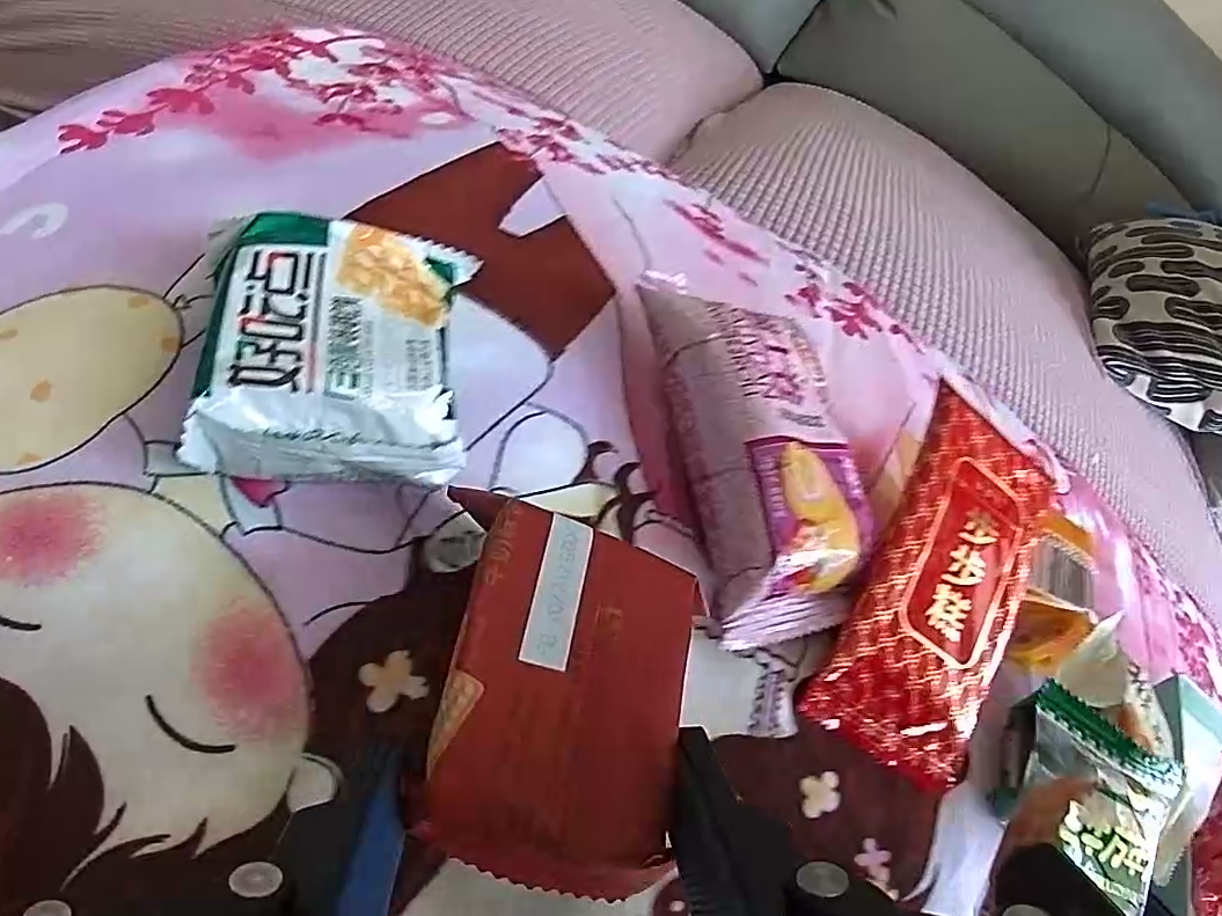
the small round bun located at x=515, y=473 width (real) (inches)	No small round bun in this image.
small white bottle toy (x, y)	Not in frame.
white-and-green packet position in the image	x=331, y=359
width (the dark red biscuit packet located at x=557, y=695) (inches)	1.5
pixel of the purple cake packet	x=765, y=475
